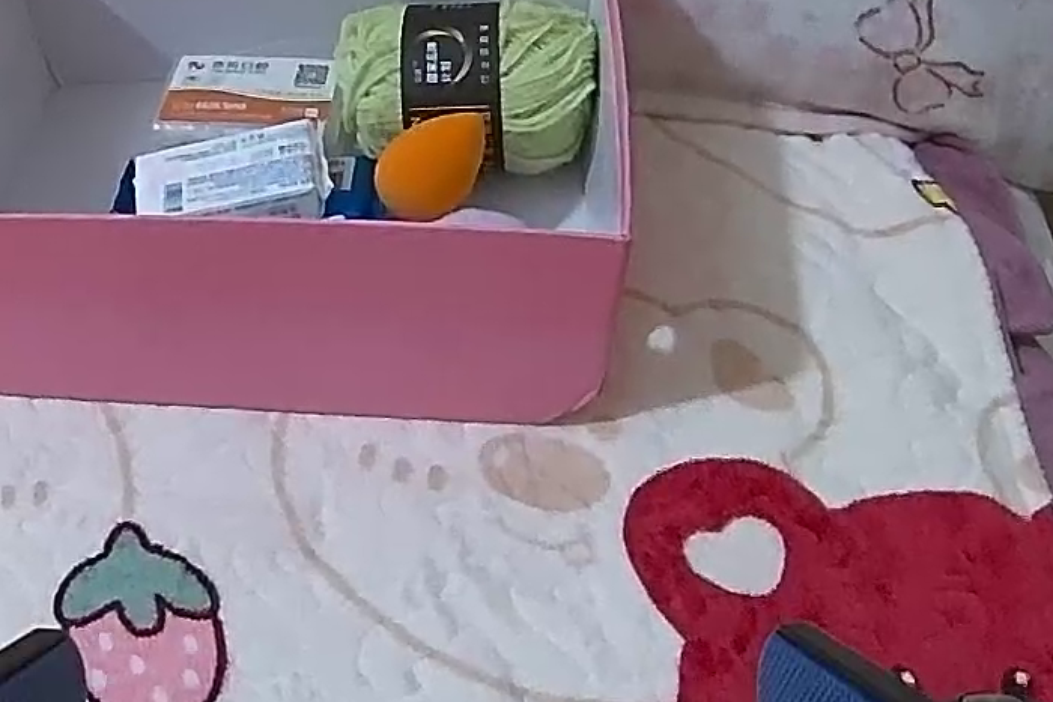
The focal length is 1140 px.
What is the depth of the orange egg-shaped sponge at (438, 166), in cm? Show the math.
Real span: about 4.1 cm
Edge pixels: (375, 166), (480, 166)
Span in pixels = 480 - 375 = 105 px
Distance = focal length * real span / span in pixels = 1140 * 4.1 / 105 = 44.5 cm
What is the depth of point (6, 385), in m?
0.424
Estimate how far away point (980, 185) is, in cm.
47.3
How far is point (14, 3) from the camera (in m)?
0.475
